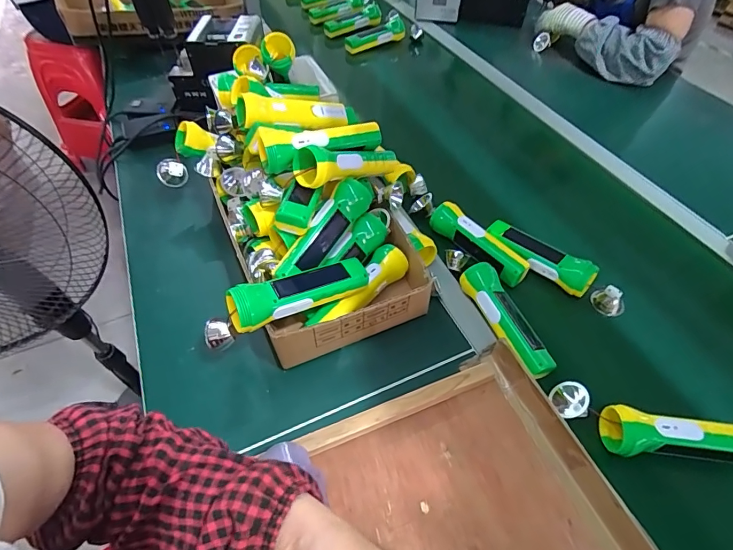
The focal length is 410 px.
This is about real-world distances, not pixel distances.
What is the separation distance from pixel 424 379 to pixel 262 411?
0.662 ft

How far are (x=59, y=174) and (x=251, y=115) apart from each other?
0.917ft

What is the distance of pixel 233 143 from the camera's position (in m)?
0.62

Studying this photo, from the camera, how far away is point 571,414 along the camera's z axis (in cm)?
48.1

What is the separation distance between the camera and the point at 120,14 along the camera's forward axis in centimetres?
102.9

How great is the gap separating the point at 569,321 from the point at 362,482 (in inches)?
14.97

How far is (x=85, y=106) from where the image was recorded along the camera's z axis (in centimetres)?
187.4

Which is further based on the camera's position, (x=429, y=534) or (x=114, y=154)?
(x=114, y=154)

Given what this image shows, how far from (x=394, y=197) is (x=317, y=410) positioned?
306 millimetres

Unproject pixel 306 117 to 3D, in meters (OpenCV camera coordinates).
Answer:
(-0.091, -0.238, 0.627)

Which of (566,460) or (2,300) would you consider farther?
(2,300)

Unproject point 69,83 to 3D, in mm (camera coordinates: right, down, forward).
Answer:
(-1237, -798, 1726)

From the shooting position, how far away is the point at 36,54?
5.560ft

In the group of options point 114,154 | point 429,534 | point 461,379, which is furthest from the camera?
point 114,154

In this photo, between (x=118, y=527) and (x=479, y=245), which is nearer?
(x=118, y=527)

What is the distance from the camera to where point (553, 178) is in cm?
137.1

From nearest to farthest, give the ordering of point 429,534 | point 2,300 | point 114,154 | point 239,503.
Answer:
point 239,503 → point 429,534 → point 2,300 → point 114,154

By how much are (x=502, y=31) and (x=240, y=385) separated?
1219 millimetres

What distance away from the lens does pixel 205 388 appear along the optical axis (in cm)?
52.2

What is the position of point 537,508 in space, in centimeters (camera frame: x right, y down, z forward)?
(17.1, 23.3, 41.4)

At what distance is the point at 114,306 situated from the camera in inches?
56.17

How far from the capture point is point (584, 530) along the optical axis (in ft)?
1.29

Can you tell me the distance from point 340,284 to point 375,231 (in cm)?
12.2
